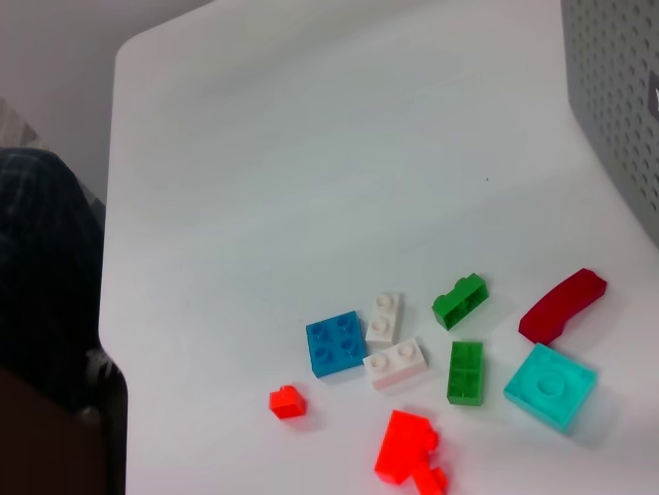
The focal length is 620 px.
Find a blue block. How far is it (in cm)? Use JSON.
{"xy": [550, 386], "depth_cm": 30.0}
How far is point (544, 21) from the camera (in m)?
0.47
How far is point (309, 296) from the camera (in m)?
0.39
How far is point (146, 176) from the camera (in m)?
0.52
